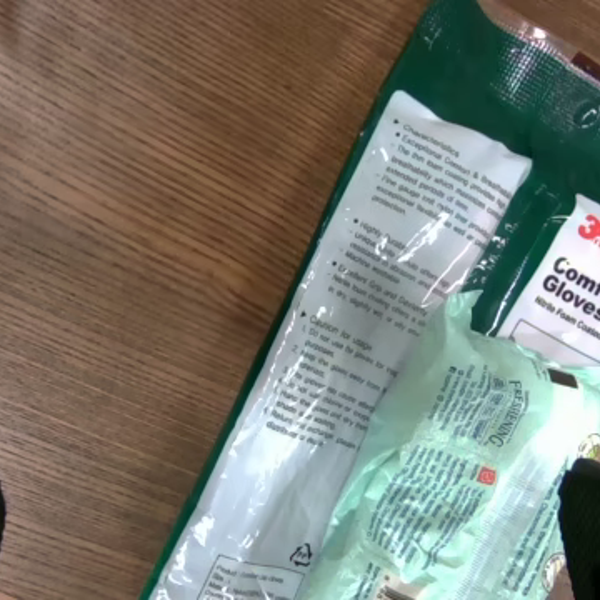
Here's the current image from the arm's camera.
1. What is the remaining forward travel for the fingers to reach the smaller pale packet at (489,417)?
50 millimetres
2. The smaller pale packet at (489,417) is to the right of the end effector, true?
yes
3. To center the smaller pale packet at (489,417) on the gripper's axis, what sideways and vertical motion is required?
right by 58 millimetres and down by 23 millimetres
